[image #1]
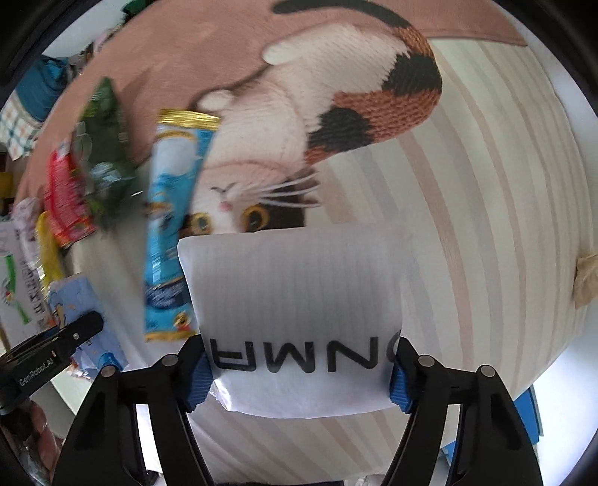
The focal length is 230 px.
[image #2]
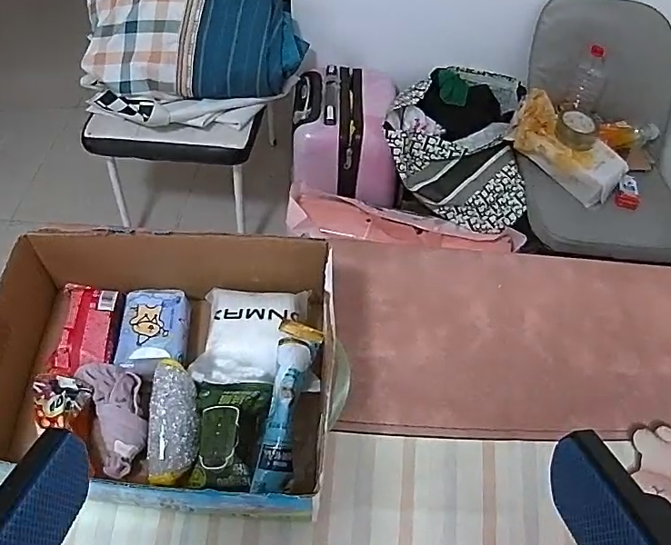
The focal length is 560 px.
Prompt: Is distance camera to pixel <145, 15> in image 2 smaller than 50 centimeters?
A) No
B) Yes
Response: A

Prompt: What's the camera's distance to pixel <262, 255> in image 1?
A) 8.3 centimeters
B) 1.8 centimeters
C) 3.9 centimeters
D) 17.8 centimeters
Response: A

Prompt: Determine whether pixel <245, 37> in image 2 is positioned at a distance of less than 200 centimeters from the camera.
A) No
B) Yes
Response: B

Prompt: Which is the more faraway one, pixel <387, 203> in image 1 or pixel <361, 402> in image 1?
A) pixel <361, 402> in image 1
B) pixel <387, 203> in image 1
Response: B

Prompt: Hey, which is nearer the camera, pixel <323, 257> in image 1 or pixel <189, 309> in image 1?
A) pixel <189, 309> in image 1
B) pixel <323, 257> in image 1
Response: B

